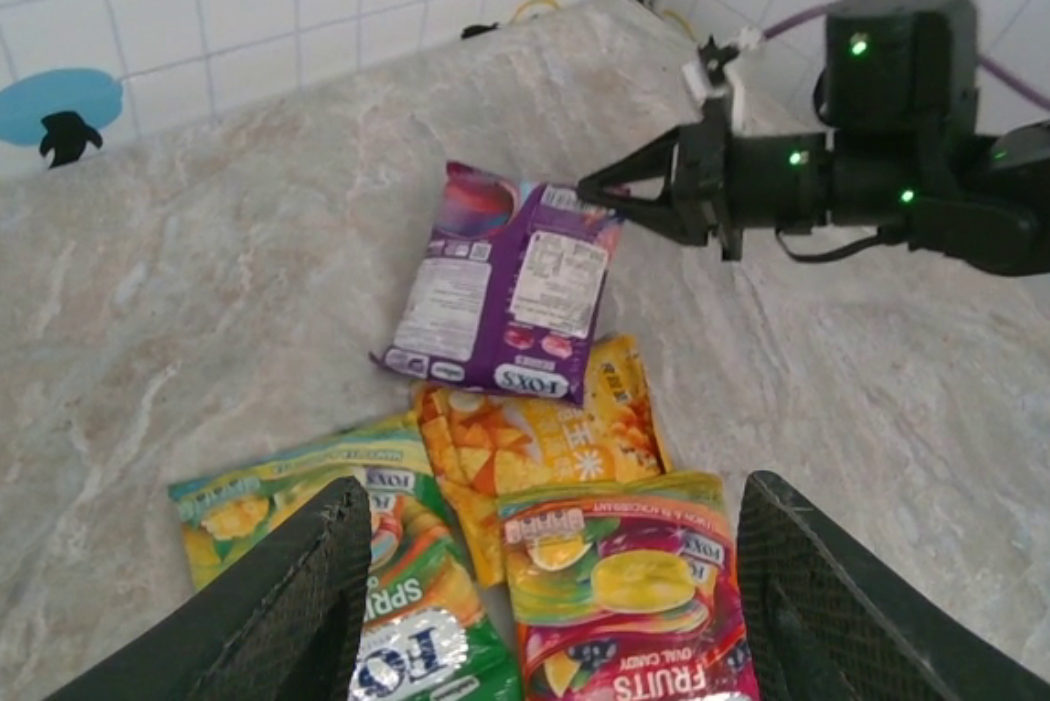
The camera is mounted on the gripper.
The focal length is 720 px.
Q1. Which has less clearance from the photo's top edge, the colourful packet @ (622,571) or the purple pack?
A1. The purple pack

Q2. Trimming the image from the bottom edge upward, which of the colourful packet @ (622,571) or the purple pack stays visible longer?
A2. The purple pack

